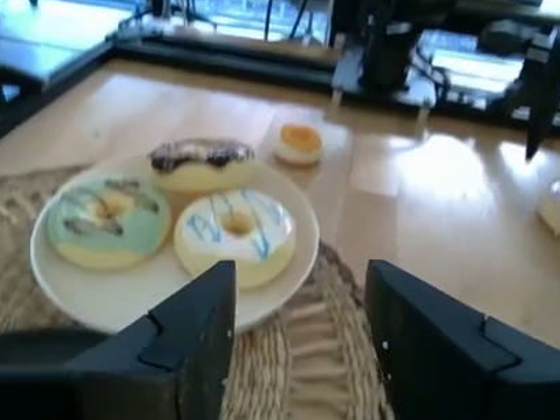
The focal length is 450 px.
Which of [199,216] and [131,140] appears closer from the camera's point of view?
[199,216]

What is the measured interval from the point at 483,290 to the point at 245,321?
18.7cm

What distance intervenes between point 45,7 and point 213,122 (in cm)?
389.9

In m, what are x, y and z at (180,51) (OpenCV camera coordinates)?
(-0.136, -0.216, 0.598)

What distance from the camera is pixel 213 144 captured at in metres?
0.33

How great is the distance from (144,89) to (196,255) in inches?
12.85

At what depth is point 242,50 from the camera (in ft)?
2.04

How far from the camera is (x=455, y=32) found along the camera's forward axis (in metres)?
0.80

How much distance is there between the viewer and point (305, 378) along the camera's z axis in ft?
0.85

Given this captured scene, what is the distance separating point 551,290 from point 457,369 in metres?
0.33

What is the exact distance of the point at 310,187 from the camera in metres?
0.41

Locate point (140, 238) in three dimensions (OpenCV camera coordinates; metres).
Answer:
(-0.092, 0.019, 0.291)

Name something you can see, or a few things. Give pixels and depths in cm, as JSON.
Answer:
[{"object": "white plate", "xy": [275, 288], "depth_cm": 28.6}, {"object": "chocolate donut", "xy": [202, 158], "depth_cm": 31.2}, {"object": "green donut", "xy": [107, 217], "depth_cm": 30.4}, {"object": "cream donut", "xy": [232, 231], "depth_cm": 29.7}]

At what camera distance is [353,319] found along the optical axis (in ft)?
0.96

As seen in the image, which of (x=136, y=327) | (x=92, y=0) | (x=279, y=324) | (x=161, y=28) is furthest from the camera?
(x=92, y=0)

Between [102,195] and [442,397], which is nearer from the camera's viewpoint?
[442,397]

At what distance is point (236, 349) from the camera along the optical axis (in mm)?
267

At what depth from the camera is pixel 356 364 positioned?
0.885 feet
